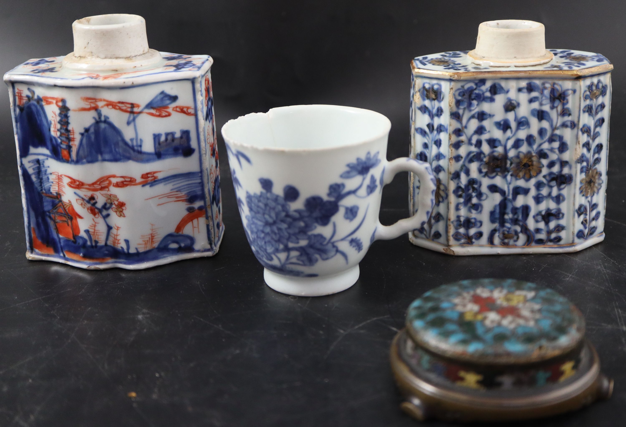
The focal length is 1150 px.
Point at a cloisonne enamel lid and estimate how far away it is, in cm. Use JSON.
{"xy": [496, 354], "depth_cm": 37.3}
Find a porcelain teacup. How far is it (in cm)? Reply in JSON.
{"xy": [315, 191], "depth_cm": 43.7}
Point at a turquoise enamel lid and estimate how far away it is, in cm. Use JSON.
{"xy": [495, 321], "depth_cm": 38.4}
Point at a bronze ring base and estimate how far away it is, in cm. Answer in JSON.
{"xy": [490, 403], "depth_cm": 37.5}
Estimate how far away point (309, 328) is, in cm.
44.3
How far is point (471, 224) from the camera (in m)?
0.494
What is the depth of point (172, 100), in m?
0.475
